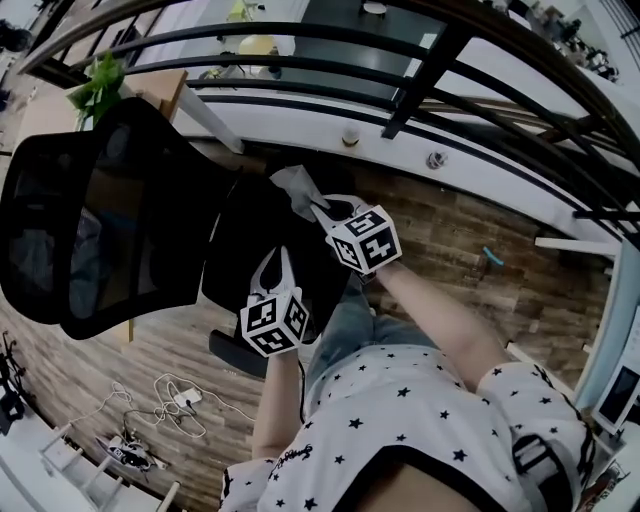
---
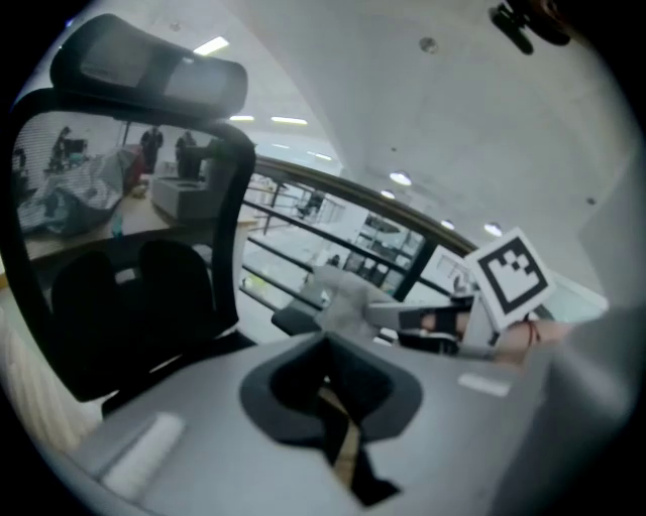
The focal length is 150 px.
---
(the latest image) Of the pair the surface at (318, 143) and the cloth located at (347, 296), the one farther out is the surface at (318, 143).
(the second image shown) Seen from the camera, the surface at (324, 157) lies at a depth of four hundred fourteen centimetres.
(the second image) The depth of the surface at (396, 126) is two hundred forty-five centimetres.
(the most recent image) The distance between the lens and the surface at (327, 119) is one hundred eighty-seven centimetres.
